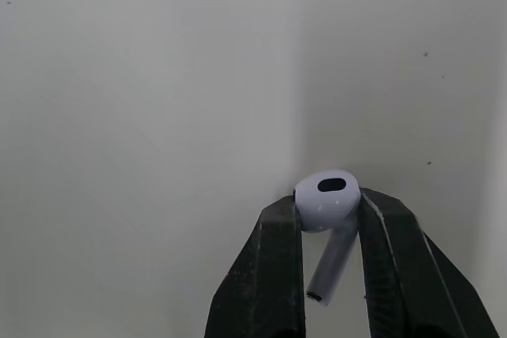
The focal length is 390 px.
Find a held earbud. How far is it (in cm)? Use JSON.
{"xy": [326, 201], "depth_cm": 9.1}
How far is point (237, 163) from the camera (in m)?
0.105
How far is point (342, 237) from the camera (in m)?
0.094
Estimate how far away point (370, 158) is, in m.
0.105
